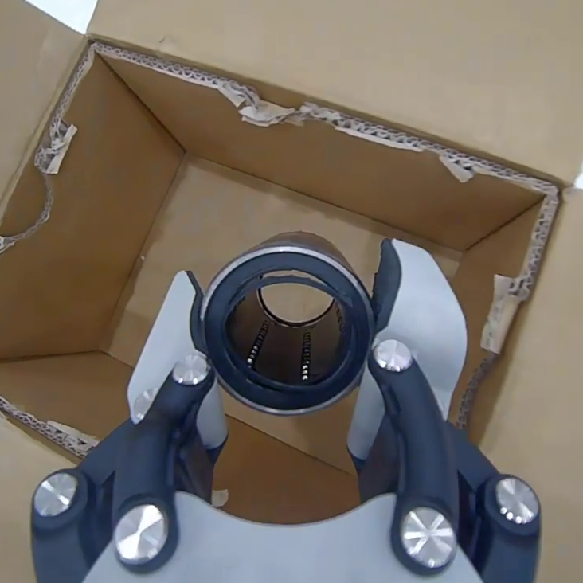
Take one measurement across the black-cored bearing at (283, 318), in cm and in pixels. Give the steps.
Real size ≈ 4.6 cm
Edge pixels: (244, 252), (332, 402)
Size in the image = √((332 − 244)² + (402 − 252)²) = 174 px
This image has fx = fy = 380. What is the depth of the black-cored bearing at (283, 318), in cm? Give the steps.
Distance = focal length × real size / size in the image = 380 × 4.6 / 174 = 10.0 cm
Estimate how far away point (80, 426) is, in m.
0.223
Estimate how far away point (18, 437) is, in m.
0.202
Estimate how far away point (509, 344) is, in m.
0.185
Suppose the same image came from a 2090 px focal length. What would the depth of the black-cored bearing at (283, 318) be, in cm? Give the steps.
Distance = focal length × real size / size in the image = 2090 × 4.6 / 174 = 55.3 cm
